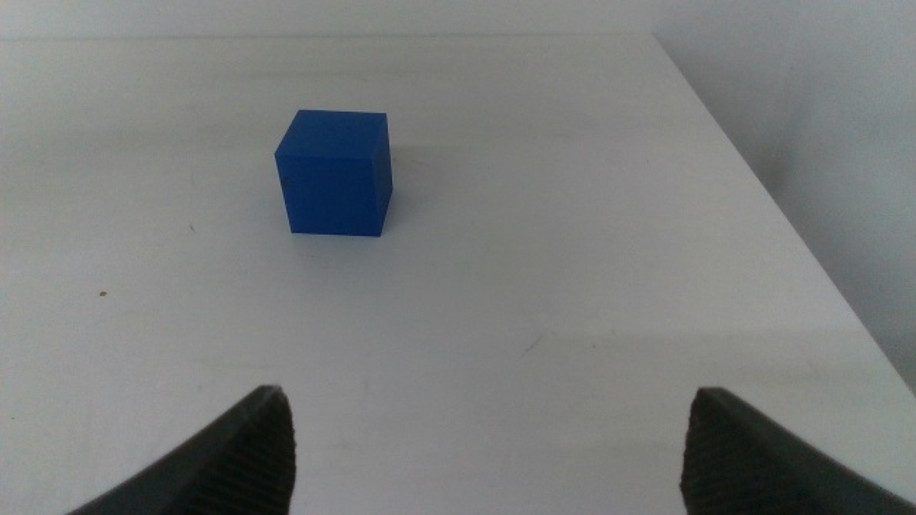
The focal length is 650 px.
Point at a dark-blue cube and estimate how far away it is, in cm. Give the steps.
Position in the image: (332, 173)
Endpoints: (331, 233), (335, 112)
Size in pixels = √((335 - 331)² + (233 - 112)²) = 121 px
Physical size ≈ 6.9 cm
Distance = focal length · physical size / size in pixels = 650 · 6.9 / 121 = 37.1 cm
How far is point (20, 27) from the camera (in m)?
0.60
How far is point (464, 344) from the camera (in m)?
0.30
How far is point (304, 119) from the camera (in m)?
0.37
